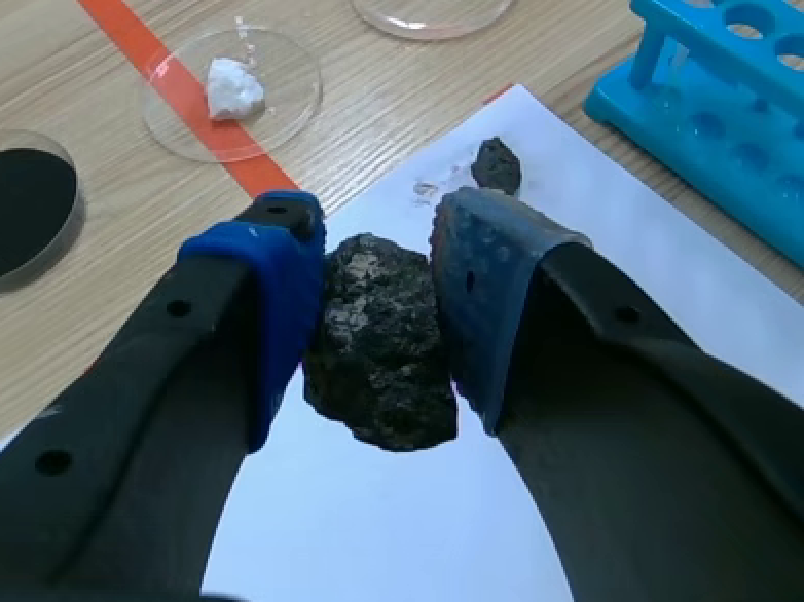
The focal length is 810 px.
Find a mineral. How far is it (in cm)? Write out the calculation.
Position in the image: (381, 348)
Opposite edges: (381, 237), (381, 448)
Span in the image = 448 − 237 = 211 px
Real span ≈ 3.7 cm
Distance = focal length × real span ÷ span in the image = 810 × 3.7 ÷ 211 = 14.2 cm
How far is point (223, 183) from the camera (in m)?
0.378
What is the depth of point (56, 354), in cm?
33.9
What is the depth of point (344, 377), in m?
0.135
